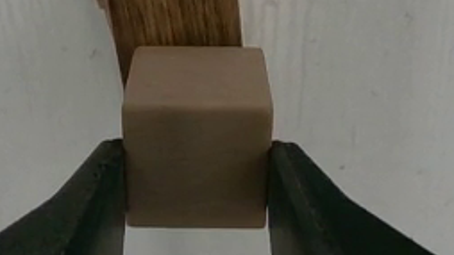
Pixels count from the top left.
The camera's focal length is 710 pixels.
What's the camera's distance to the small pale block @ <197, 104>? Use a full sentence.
From the lens, the small pale block @ <197, 104> is about 13.9 cm away.
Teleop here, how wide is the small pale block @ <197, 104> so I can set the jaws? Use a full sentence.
Side to side, the width of the small pale block @ <197, 104> is about 2.9 cm.
